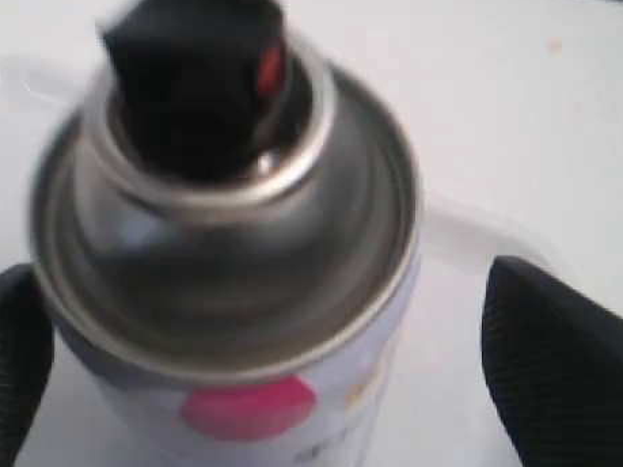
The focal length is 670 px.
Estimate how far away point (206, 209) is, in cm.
8.1
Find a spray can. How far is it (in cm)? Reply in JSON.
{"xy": [225, 198], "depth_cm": 8.1}
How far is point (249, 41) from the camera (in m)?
0.07
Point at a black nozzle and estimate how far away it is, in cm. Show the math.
Location: (201, 106)
Edge pixels: (130, 147), (274, 3)
Apparent span = sqrt((274 - 130)**2 + (147 - 3)**2) = 204 px
True span ~ 2.5 cm
Depth = focal length * true span / apparent span = 670 * 2.5 / 204 = 8.2 cm
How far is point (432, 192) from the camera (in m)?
0.25
